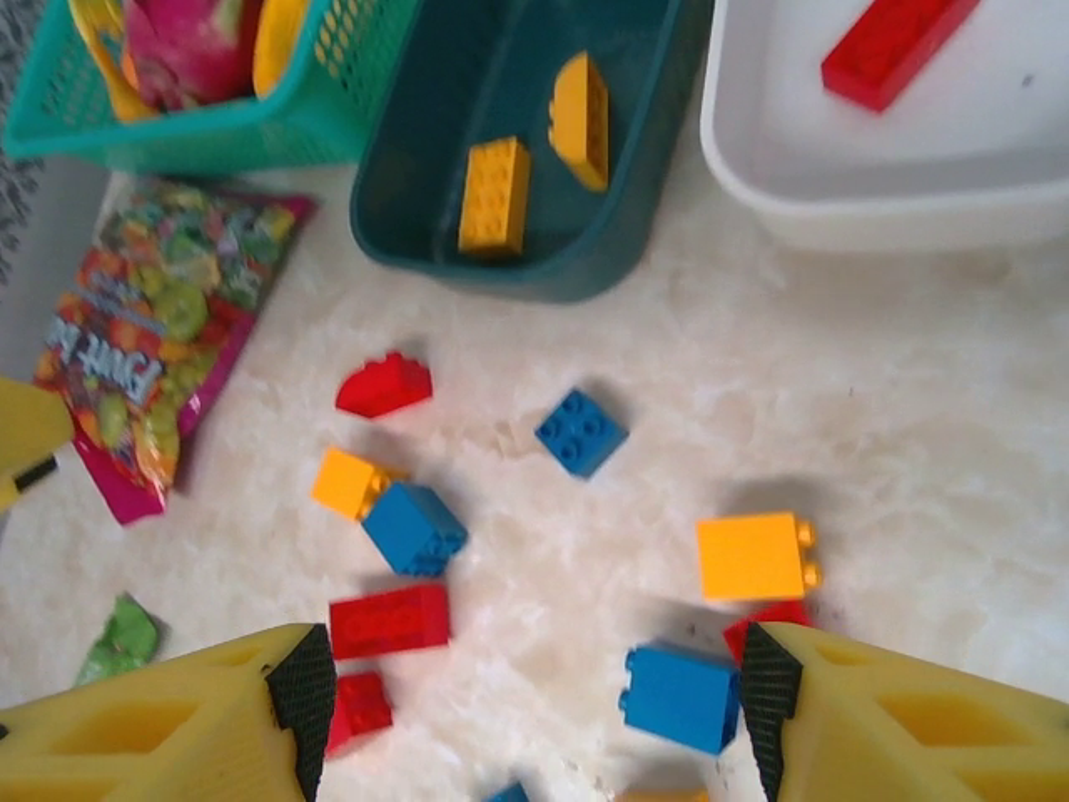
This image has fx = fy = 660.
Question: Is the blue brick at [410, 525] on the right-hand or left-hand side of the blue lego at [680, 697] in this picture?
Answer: left

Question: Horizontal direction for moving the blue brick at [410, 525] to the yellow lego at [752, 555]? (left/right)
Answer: right

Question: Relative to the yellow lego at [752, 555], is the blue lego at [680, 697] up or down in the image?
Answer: down

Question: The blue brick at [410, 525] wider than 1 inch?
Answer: yep

